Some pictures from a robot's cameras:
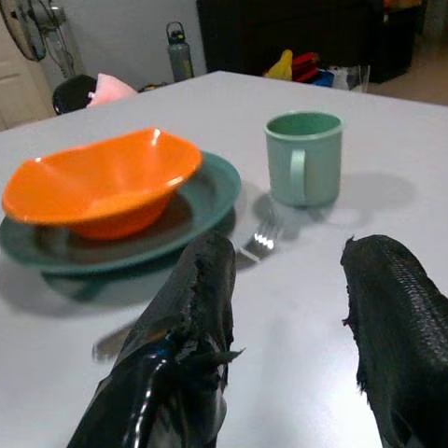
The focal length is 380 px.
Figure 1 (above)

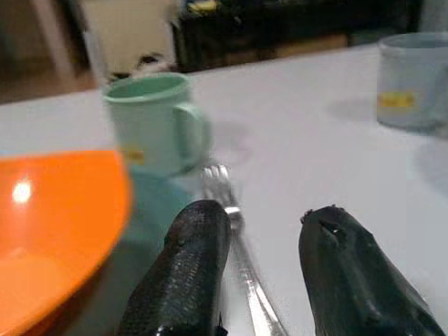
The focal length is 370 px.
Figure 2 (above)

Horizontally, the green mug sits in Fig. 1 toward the right.
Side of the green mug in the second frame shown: left.
